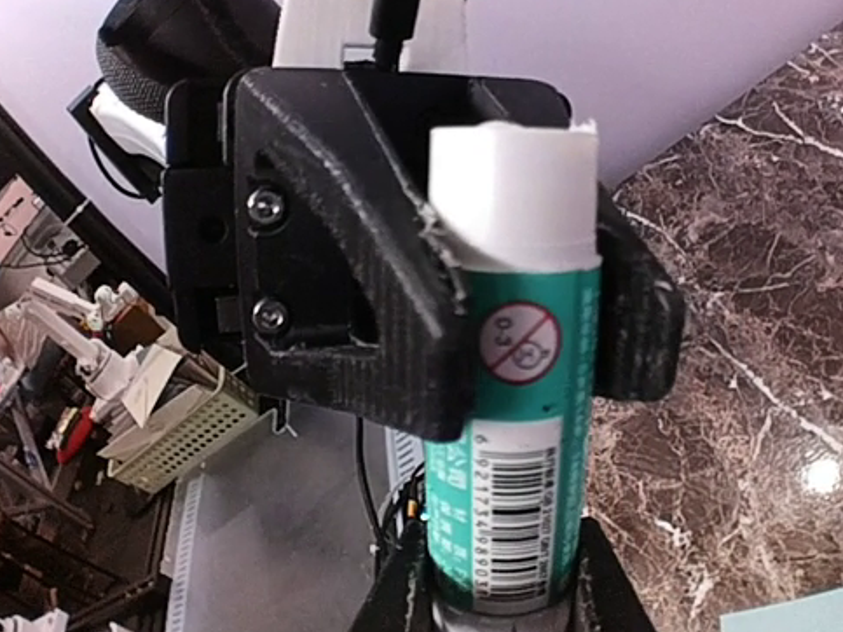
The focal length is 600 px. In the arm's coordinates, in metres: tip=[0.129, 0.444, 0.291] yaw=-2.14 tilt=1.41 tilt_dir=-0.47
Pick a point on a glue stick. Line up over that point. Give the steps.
Glue stick: pixel (501, 397)
Spot straight below the gripper: below the image
Gap right in the image: about 0.023 m
Gap up in the image: about -0.002 m
Image right, in the arm's axes = (cos(yaw), sin(yaw)) = (cos(-2.14), sin(-2.14)) = (-0.539, -0.842)
Image up, in the arm's axes = (-sin(yaw), cos(yaw)) = (0.842, -0.539)
Move = gap right * image right + gap up * image up = 0.023 * (-0.539, -0.842) + (-0.002) * (0.842, -0.539) = (-0.014, -0.018) m
Goal = tip + move = (0.129, 0.444) + (-0.014, -0.018) = (0.115, 0.426) m
Distance to move = sqrt((-0.014)^2 + (-0.018)^2) = 0.023 m
Lined up already (within 0.02 m)? 0.023 >= 0.02, so no
